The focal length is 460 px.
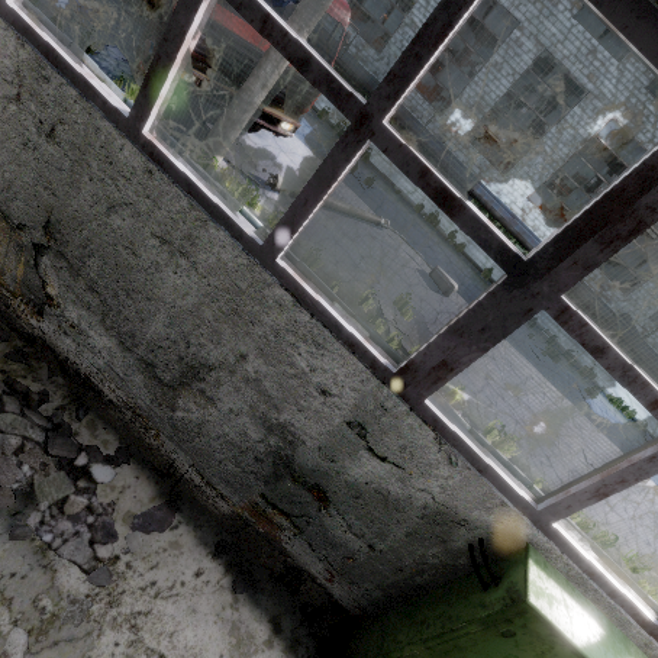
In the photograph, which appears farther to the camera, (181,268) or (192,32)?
(181,268)

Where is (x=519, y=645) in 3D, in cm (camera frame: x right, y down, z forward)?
(135, 223, 325)

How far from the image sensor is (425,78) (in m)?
26.0

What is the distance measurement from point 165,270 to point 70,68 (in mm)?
1538

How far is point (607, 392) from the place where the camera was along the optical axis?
16.5 m

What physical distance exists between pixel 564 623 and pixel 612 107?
80.2ft

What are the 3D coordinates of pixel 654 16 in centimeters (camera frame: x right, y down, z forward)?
(151, -145, 206)

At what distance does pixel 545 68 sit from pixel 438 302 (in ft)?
108

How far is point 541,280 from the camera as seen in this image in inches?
107

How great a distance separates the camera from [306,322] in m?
3.41

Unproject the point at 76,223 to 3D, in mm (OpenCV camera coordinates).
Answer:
(-2059, -864, 3871)

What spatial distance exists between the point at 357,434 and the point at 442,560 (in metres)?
1.32

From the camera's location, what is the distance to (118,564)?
405 cm

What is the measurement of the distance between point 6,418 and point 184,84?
6.91 meters

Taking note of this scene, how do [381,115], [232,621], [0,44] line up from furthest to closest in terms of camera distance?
[232,621] > [0,44] > [381,115]

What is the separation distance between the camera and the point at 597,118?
2116 centimetres

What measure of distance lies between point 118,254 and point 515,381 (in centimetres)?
1080

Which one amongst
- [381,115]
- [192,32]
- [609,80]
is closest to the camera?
[381,115]

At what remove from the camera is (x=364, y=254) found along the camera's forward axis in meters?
11.4

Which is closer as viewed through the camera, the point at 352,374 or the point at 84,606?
the point at 352,374

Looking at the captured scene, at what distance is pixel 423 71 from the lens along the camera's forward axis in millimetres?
2567

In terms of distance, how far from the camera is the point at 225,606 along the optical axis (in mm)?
4341

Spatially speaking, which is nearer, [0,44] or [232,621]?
[0,44]
